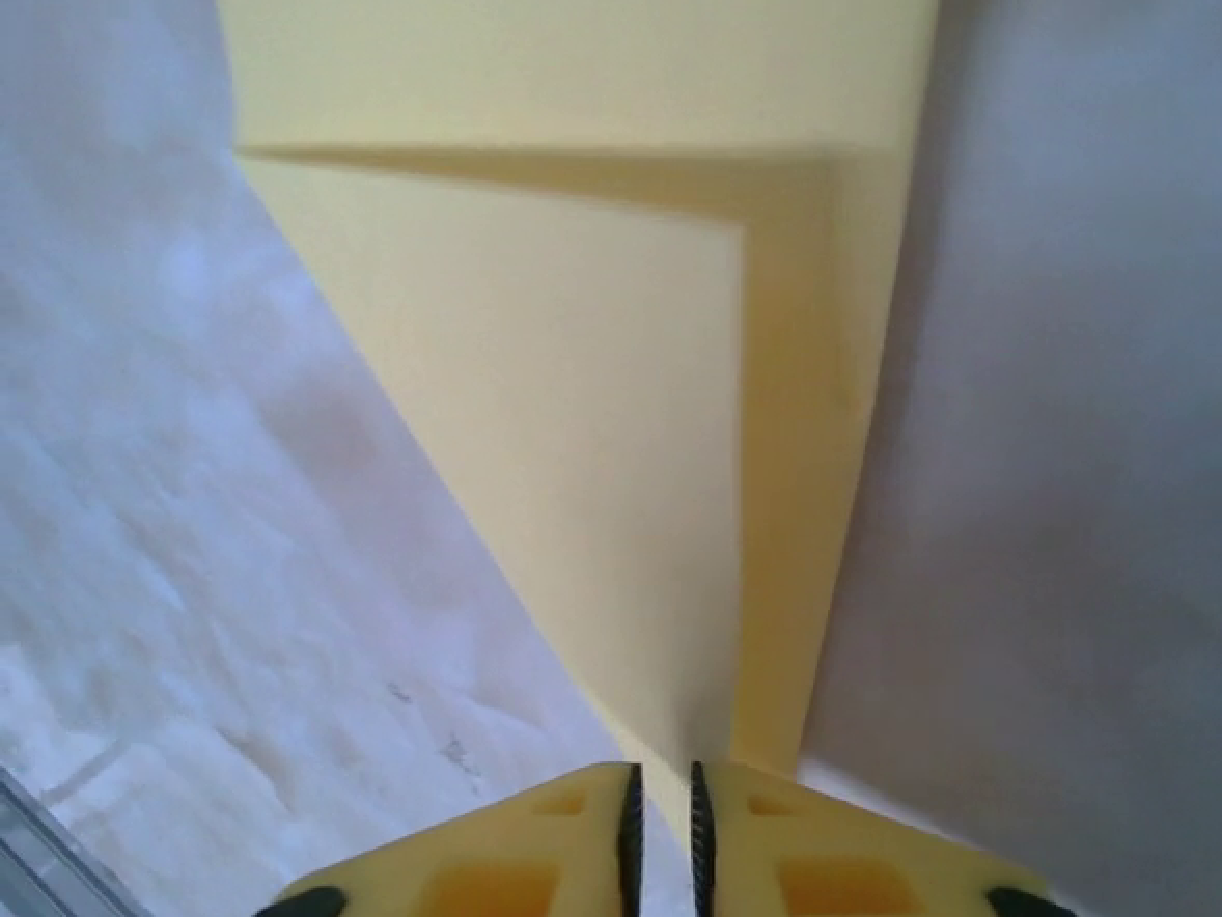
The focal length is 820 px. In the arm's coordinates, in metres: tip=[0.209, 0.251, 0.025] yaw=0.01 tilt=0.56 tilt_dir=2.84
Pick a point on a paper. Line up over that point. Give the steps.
Paper: at (596, 216)
Where the gripper would land: (719, 749)
Gap right in the image ≈ -0.017 m
Gap up in the image ≈ 0.064 m
Image right, in the arm's axes = (cos(yaw), sin(yaw)) = (cos(0.01), sin(0.01)) = (1.000, 0.010)
Image up, in the arm's axes = (-sin(yaw), cos(yaw)) = (-0.010, 1.000)
Move = gap right · image right + gap up · image up = -0.017 · (1.000, 0.010) + 0.064 · (-0.010, 1.000) = (-0.018, 0.064) m
Goal = tip + move = (0.209, 0.251) + (-0.018, 0.064) = (0.191, 0.315) m
Length of the move = √((-0.018)² + 0.064²) = 0.066 m
Already lined up (within 0.02 m)? 0.066 ≥ 0.02, so no
